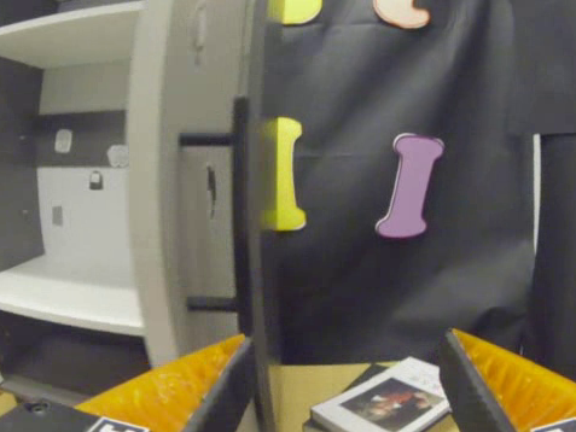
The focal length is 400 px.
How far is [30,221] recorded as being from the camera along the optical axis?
2.203 ft

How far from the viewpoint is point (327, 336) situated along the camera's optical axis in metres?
0.996

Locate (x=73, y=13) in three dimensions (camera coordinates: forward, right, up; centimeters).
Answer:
(39.7, -30.6, 29.6)

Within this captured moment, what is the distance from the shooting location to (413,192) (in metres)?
0.922

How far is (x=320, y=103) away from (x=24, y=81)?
0.668 metres

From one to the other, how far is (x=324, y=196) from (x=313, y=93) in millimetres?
278

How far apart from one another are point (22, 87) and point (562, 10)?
1174mm

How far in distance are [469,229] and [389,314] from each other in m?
0.335

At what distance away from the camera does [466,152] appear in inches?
35.54

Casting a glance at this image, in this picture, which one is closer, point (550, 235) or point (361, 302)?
point (550, 235)

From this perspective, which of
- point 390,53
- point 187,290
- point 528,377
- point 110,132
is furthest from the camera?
point 390,53

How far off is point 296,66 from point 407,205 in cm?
47.3

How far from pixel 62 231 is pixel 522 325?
1218 mm

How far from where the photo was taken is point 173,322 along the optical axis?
0.176 meters

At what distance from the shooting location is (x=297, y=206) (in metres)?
0.915

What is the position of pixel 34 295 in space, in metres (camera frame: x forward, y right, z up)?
(0.501, -0.402, -0.145)

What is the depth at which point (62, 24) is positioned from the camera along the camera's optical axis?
412 millimetres

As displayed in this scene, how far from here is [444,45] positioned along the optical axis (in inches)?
33.53

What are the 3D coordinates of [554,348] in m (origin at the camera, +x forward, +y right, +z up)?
(0.723, 0.624, -0.382)

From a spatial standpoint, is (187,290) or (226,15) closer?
(187,290)

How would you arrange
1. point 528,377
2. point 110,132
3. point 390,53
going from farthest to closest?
1. point 390,53
2. point 110,132
3. point 528,377

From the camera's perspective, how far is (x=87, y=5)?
0.612 metres

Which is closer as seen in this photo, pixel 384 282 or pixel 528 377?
pixel 528 377
